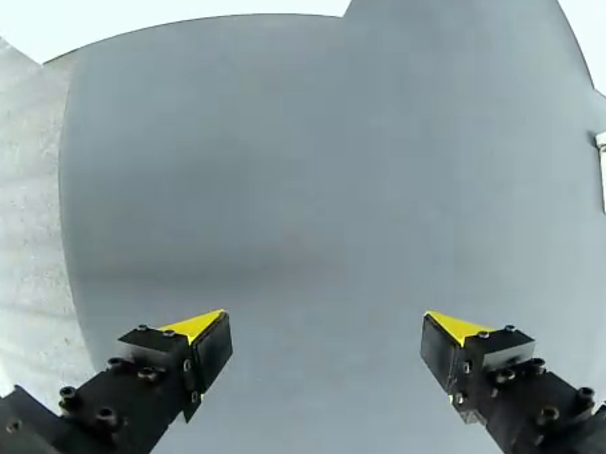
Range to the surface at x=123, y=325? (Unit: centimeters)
about 22.2 cm
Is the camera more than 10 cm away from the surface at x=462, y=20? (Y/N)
Y
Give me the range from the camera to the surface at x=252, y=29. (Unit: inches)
about 8.9 in
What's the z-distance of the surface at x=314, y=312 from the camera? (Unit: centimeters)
about 24.2 cm
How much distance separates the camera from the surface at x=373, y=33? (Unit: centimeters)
about 24.1 cm
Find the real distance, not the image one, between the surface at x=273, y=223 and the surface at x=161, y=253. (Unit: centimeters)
about 10.4 cm
